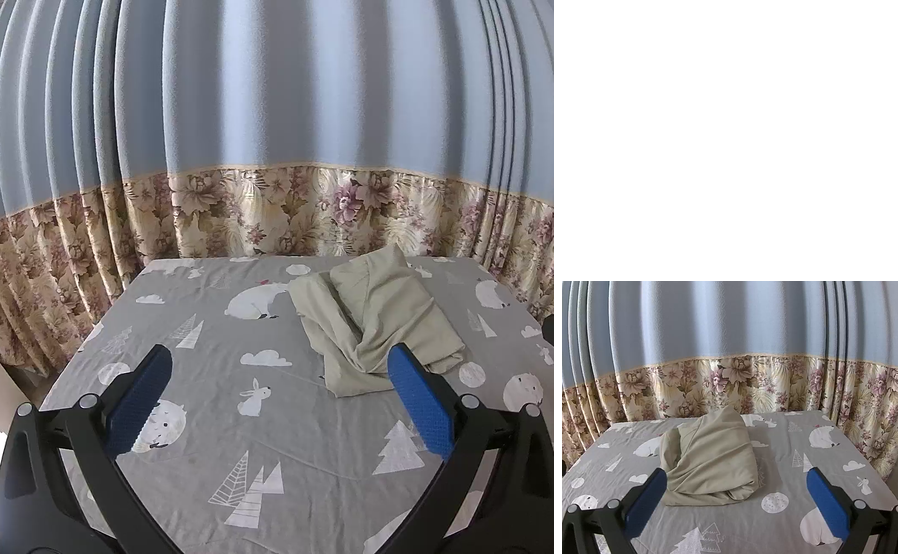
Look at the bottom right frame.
Seen from the camera, of the blue curtain at x=722, y=306 and the olive-green garment at x=711, y=458 the further one is the blue curtain.
The surface at x=739, y=503 lies at roughly 326 millimeters from the camera.
Between the surface at x=745, y=469 and the surface at x=739, y=357, the one closer to the camera is the surface at x=745, y=469.
Of the surface at x=679, y=430 and the surface at x=856, y=421, the more remote from the camera is the surface at x=856, y=421.
From where the picture was taken, the surface at x=627, y=357 is about 649 millimeters away.
The surface at x=597, y=383 has a depth from the camera of 651 millimeters.
Measured point to point, the surface at x=745, y=469 and the olive-green garment at x=711, y=458 are 77 millimeters apart.
